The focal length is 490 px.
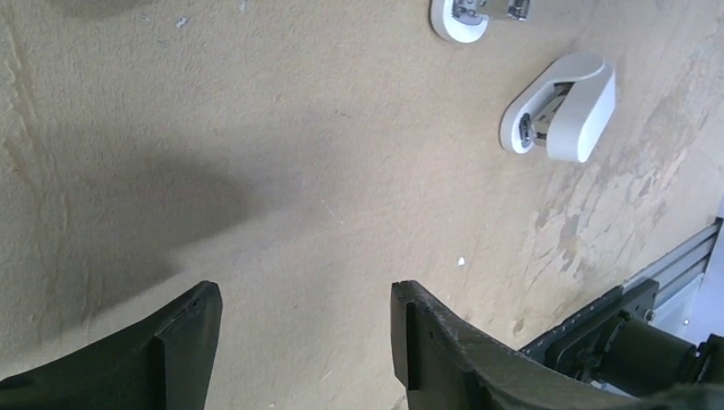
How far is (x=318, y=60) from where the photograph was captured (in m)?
0.167

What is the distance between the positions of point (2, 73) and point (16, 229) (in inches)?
1.55

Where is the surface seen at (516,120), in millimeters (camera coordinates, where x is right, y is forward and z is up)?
(77, 247, 42)

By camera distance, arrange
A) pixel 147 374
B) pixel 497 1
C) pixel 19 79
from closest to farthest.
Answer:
pixel 147 374, pixel 19 79, pixel 497 1

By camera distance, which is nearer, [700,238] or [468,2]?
[468,2]

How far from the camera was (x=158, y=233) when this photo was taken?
14.7 centimetres

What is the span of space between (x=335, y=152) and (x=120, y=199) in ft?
0.259

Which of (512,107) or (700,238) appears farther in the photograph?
(700,238)

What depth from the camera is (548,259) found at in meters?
0.343

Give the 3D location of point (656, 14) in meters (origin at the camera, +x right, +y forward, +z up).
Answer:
(0.197, 0.334, 0.128)

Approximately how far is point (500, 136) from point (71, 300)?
0.670 ft

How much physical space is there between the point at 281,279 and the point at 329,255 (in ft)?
0.076

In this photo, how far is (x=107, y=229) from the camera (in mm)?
136

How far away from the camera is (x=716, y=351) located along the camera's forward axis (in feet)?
1.255

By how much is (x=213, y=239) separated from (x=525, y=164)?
189 mm

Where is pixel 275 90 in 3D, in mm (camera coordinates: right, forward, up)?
(-29, 160, 38)

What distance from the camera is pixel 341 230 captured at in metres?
0.200

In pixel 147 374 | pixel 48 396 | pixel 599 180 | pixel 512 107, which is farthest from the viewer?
pixel 599 180

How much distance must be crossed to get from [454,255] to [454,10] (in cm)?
12.5

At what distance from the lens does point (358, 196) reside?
200mm

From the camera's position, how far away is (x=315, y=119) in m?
0.174

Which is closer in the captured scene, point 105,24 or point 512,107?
point 105,24

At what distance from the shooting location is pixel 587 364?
16.63 inches
